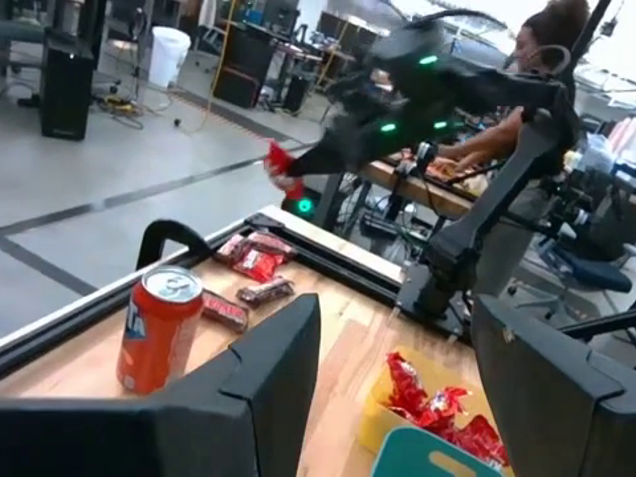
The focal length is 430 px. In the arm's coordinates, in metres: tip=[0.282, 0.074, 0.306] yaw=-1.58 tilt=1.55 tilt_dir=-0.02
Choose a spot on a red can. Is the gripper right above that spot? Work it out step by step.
Red can: pixel (166, 302)
Going straight down, the gripper lands: below the picture
Gap right in the picture ≈ -0.129 m
Gap up in the picture ≈ 0.245 m
Picture right, in the arm's axes = (cos(yaw), sin(yaw)) = (cos(-1.58), sin(-1.58)) = (-0.009, -1.000)
Picture up, in the arm's axes = (-sin(yaw), cos(yaw)) = (1.000, -0.009)
Move = gap right * picture right + gap up * picture up = -0.129 * (-0.009, -1.000) + 0.245 * (1.000, -0.009) = (0.246, 0.127) m
Target = tip + move = (0.282, 0.074) + (0.246, 0.127) = (0.528, 0.201) m
Length of the move = sqrt(0.246^2 + 0.127^2) = 0.277 m
Lined up (within 0.02 m)? 0.277 >= 0.02, so no
